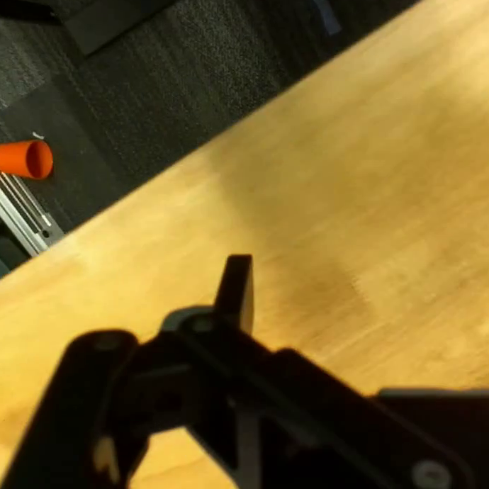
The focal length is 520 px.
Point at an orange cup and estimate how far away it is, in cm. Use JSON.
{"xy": [23, 159], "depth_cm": 112.1}
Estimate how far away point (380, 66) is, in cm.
26.6
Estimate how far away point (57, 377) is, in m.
0.095
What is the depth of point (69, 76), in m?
1.121
